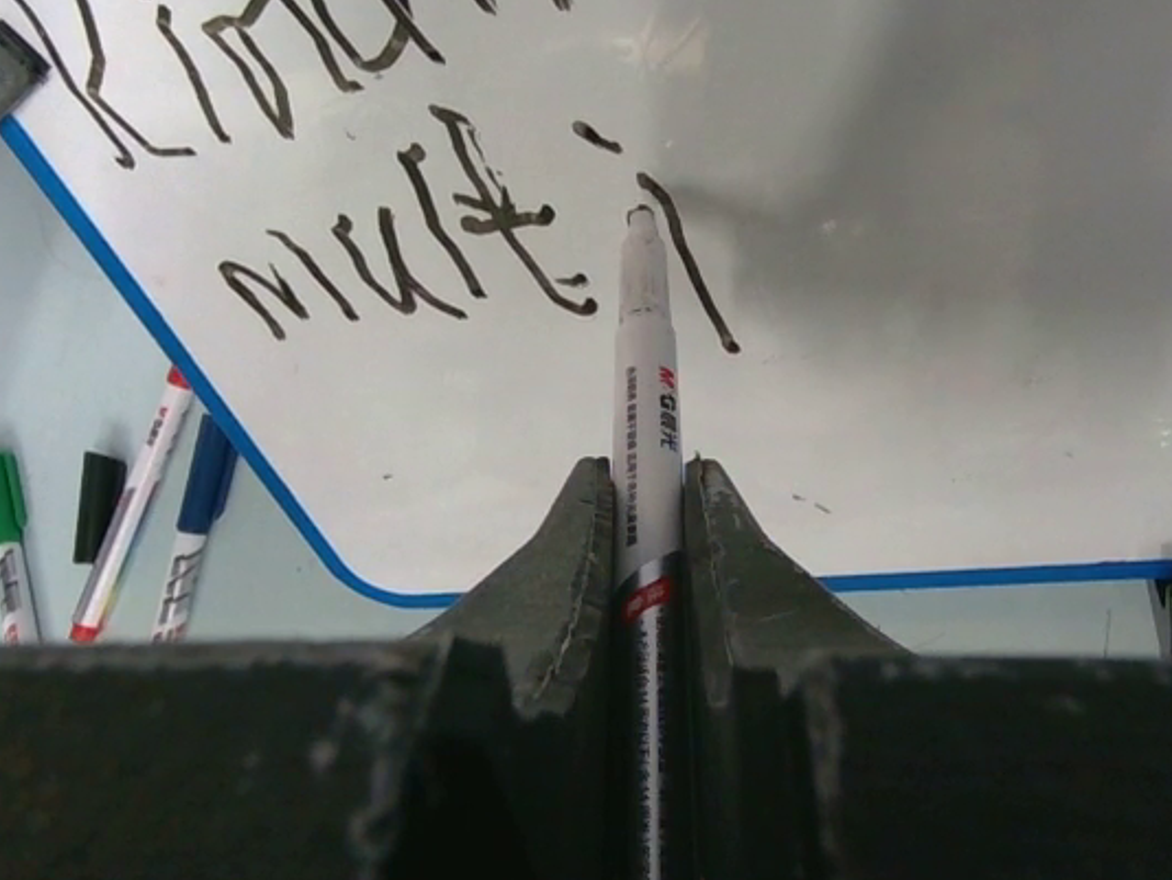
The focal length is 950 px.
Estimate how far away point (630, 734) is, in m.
0.098
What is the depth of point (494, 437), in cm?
22.4
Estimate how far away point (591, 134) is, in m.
0.170
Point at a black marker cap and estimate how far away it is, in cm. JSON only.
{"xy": [106, 472], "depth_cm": 35.0}
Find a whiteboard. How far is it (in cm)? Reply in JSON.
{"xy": [1094, 117], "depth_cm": 15.1}
